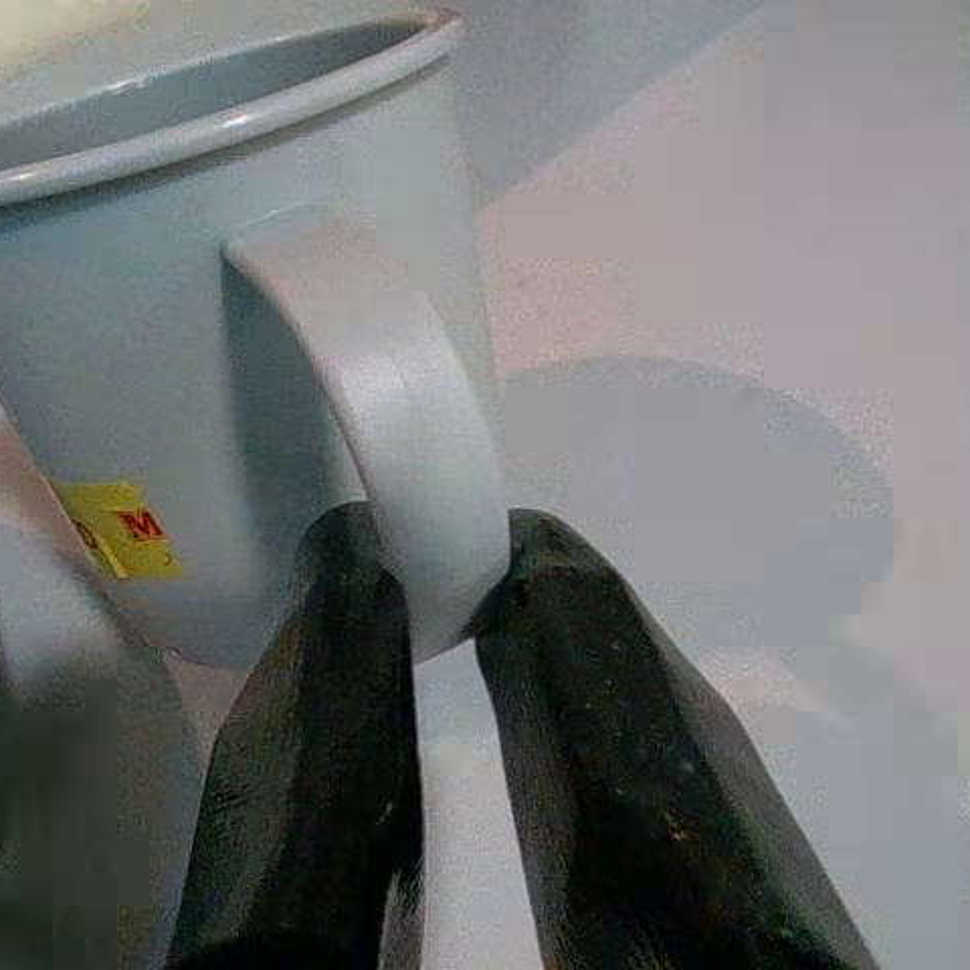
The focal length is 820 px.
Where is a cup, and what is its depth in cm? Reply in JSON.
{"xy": [203, 271], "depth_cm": 9.0}
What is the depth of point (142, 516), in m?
0.115
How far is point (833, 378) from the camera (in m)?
0.172
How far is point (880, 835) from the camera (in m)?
0.110
